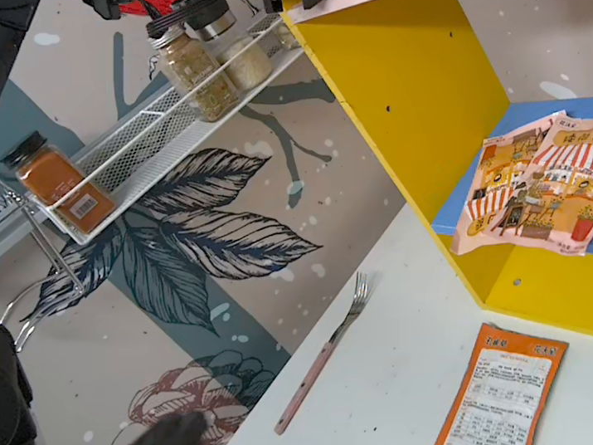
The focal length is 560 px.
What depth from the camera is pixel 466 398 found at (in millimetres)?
610

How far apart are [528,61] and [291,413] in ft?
1.887

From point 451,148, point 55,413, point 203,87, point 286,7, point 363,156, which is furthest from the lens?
point 363,156

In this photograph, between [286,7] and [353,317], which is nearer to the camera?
[286,7]

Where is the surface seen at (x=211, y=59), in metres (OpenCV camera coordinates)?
(-0.098, -0.188, 0.720)

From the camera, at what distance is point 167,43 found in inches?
27.57

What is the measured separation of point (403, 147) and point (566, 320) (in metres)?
0.249

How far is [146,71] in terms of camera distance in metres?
0.809

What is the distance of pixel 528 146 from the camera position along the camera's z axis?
57.5cm

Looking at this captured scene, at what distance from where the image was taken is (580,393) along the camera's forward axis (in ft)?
1.708

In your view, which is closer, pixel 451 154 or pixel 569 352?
pixel 569 352

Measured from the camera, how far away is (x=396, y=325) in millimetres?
765

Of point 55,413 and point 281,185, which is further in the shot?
point 281,185

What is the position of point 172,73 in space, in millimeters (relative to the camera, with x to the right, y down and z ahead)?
(-139, -168, 716)

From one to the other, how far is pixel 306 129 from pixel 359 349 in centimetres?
33.4

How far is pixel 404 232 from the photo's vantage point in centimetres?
89.5

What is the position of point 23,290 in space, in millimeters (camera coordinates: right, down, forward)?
(-293, 62, 782)

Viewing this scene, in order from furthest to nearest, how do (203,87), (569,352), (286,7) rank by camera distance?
(203,87) > (569,352) > (286,7)

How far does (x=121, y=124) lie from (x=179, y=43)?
5.38 inches

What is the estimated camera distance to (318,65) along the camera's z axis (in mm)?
528

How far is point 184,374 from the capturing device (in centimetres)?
88.1

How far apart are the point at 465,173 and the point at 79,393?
1.741 ft

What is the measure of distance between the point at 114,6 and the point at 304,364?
1.785 ft
